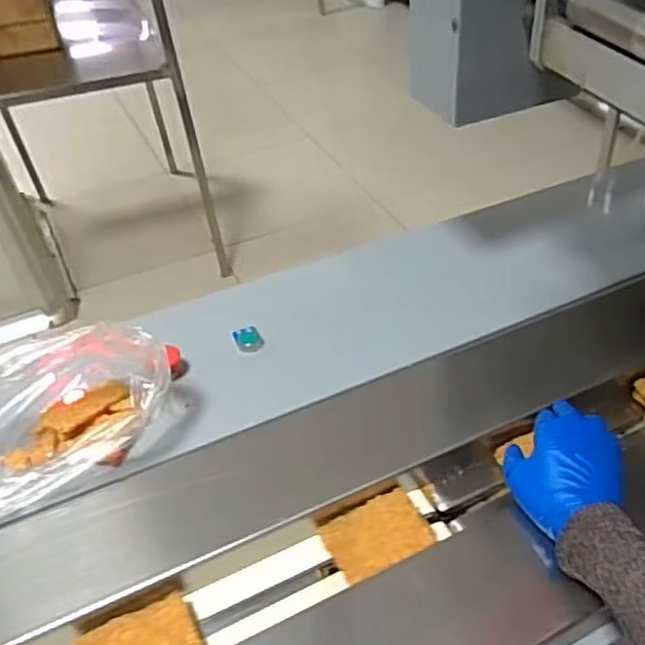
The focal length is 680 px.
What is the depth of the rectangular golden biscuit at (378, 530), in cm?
61.8
